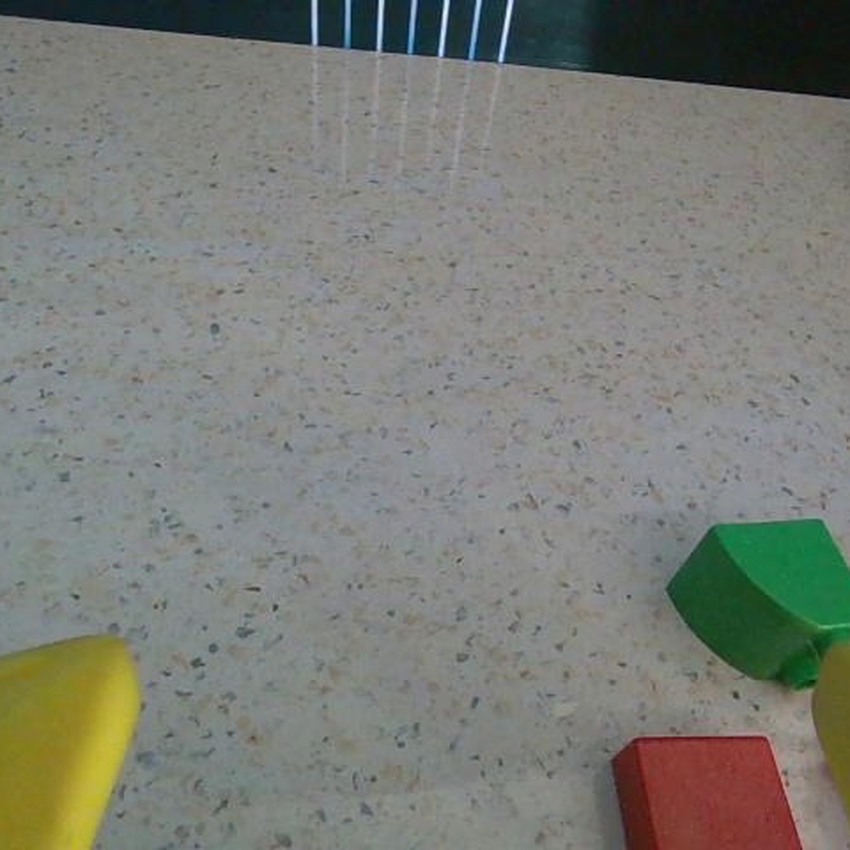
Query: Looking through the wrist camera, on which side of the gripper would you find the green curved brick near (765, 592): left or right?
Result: right
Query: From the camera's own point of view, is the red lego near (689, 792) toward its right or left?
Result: right
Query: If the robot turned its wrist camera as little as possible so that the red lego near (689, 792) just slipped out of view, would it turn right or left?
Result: left
